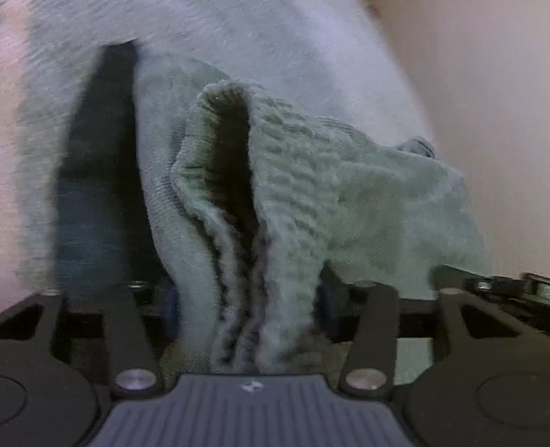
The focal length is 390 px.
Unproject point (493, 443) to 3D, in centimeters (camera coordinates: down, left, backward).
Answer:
(3.5, -3.4, -4.7)

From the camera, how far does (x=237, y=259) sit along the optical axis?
12.9 cm

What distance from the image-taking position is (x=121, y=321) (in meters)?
0.086

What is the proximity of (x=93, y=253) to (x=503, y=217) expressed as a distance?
3.960 feet

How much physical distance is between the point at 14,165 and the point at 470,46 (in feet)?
4.607

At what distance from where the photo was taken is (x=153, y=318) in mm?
98

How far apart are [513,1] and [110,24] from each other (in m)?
1.362

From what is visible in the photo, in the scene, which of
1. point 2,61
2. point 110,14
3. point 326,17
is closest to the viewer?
point 2,61

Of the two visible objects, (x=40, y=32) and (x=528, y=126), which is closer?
(x=40, y=32)

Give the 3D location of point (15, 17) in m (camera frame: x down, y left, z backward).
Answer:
(-0.127, 0.164, -0.182)

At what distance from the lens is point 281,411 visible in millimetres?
59

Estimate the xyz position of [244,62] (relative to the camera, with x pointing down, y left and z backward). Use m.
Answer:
(-0.135, 0.025, -0.309)

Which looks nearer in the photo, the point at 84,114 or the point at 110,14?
the point at 84,114

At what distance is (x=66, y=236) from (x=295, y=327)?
0.122 m

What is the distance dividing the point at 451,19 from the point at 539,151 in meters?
0.591

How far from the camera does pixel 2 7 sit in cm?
17.7

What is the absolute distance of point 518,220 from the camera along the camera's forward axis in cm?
103.8

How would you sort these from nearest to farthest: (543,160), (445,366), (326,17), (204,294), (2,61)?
(445,366) → (204,294) → (2,61) → (326,17) → (543,160)

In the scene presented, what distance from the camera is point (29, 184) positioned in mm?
169

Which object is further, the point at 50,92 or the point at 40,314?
the point at 50,92

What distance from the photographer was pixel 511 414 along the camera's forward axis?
2.06 inches

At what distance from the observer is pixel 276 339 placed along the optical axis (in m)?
0.115

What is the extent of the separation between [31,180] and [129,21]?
14.7cm
